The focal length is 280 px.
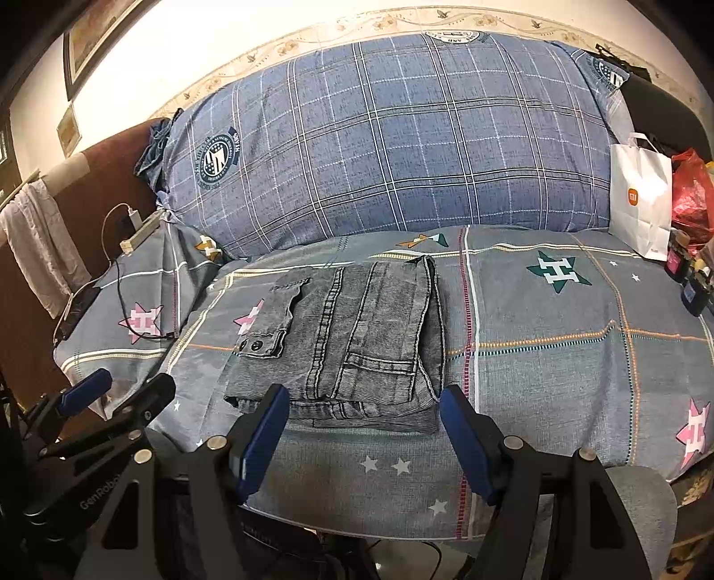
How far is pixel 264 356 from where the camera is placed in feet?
0.925

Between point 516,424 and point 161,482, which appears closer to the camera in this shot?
point 161,482

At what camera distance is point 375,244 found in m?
0.519

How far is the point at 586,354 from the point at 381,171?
47.8 cm

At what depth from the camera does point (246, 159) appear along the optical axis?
20.93 inches

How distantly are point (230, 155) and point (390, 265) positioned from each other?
527 millimetres

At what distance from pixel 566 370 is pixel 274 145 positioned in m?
0.668

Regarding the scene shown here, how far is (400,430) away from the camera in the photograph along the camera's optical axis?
0.818 ft

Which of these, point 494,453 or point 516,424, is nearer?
point 494,453

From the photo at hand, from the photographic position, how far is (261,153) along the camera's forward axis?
0.523 metres

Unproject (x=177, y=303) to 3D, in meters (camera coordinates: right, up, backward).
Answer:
(-0.398, 0.023, -0.502)

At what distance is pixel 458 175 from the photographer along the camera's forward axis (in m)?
0.472

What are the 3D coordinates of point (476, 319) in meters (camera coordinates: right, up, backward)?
(0.142, -0.007, -0.319)

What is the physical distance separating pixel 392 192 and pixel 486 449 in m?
0.528

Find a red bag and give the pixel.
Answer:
(692,192)

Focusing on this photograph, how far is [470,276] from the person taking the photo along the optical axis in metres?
0.376

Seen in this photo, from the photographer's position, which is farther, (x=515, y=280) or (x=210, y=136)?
(x=210, y=136)

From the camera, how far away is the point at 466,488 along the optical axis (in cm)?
19.8

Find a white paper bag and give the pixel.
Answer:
[642, 196]
